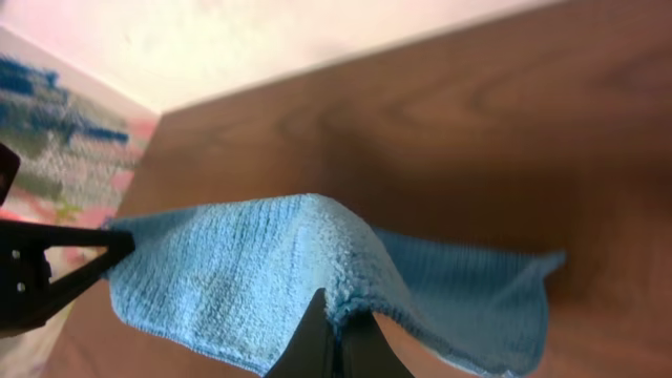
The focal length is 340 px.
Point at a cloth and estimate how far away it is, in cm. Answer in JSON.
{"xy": [225, 271], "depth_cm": 21.0}
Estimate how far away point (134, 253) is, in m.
0.25
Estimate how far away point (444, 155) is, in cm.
32.8
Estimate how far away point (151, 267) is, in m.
0.24
